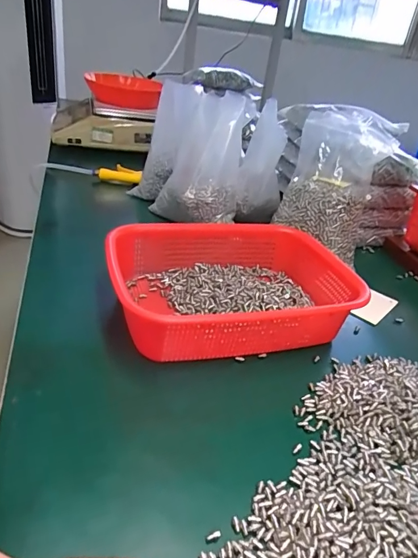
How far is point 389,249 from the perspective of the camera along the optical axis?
750 mm

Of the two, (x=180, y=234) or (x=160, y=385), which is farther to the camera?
(x=180, y=234)

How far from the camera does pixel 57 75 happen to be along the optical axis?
1.69m

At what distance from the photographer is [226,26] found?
1.48 m

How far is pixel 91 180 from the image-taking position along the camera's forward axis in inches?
34.49

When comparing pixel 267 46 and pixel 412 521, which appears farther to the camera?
pixel 267 46

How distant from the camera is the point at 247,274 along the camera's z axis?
0.58 m

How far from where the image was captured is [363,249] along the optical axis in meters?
0.74

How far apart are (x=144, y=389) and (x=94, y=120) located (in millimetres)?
783

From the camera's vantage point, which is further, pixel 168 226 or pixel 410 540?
pixel 168 226

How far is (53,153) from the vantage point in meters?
1.06

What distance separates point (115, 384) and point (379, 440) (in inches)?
9.85

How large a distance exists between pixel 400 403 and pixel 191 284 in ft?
0.90

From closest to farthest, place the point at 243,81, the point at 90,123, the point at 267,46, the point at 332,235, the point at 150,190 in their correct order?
the point at 332,235, the point at 150,190, the point at 90,123, the point at 243,81, the point at 267,46

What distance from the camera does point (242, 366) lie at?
1.435 feet

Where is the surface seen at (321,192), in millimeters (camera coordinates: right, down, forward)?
(176, -135, 634)

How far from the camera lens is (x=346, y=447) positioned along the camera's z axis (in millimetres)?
359

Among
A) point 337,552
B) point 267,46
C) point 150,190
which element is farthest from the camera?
point 267,46

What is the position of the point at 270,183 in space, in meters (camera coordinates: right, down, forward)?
(0.107, -0.165, 0.702)

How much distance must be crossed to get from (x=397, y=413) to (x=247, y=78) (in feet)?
3.64

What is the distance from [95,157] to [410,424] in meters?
0.94

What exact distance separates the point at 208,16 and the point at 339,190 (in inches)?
41.98

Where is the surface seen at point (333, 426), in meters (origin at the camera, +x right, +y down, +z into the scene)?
(0.116, 0.137, 0.377)
